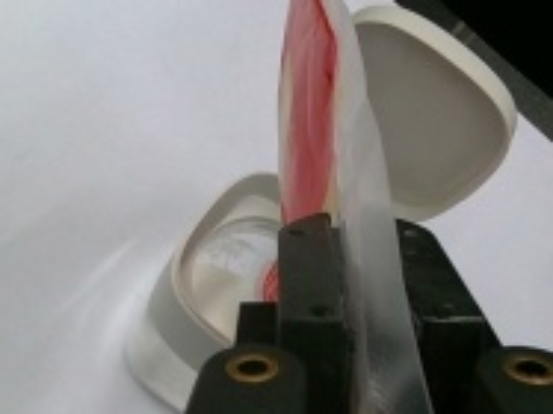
For the spot at pixel (104, 72) and the spot at pixel (122, 329), whose distance to the camera is larger?
spot at pixel (104, 72)
For the spot at pixel (42, 397) and the spot at pixel (158, 211), whose distance to the camera is larger?
spot at pixel (158, 211)
For the spot at pixel (81, 31) and the spot at pixel (326, 264), whose distance to the camera is larger?
spot at pixel (81, 31)
